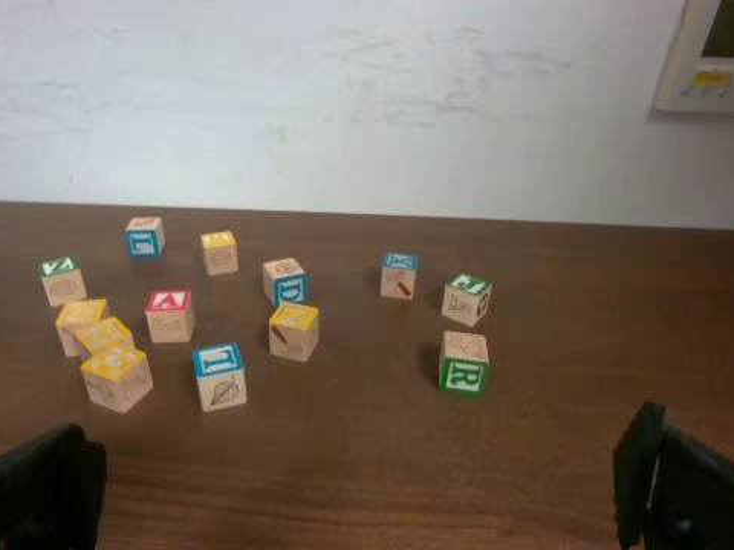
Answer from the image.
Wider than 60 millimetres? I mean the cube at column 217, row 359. Nope
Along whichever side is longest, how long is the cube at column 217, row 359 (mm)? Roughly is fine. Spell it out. Forty-two millimetres
